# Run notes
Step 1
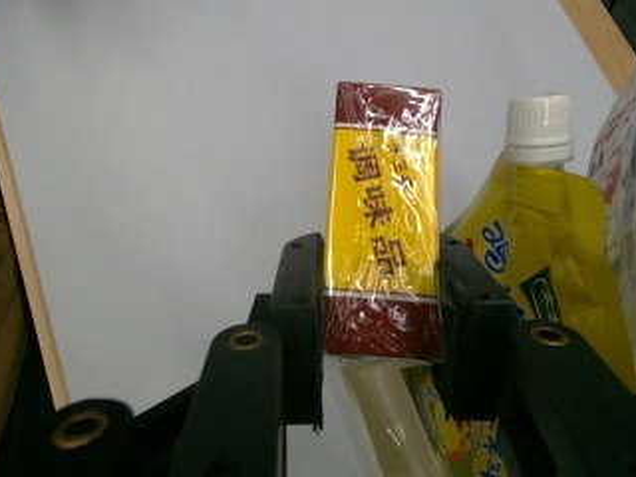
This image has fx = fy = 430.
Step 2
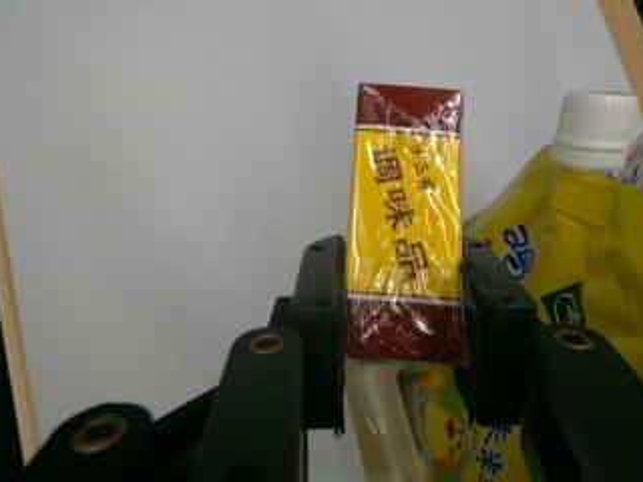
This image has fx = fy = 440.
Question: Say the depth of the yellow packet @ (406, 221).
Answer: It's 0.098 m away.

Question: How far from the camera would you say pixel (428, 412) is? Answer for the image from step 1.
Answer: The camera is 0.232 m from pixel (428, 412).

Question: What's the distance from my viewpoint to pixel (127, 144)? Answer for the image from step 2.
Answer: 0.293 m or so.

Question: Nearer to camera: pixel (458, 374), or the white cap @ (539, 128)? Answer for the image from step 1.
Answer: It looks like pixel (458, 374) is nearer.

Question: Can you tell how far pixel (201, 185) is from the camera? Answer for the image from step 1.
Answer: Roughly 0.323 m from the viewpoint.

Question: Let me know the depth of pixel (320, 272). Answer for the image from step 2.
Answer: About 0.089 m.

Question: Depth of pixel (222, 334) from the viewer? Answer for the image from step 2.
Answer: Approximately 0.278 m.

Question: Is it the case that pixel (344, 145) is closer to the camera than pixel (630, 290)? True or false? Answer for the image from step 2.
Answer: False

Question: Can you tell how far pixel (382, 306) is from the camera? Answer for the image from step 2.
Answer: 0.093 m or so.

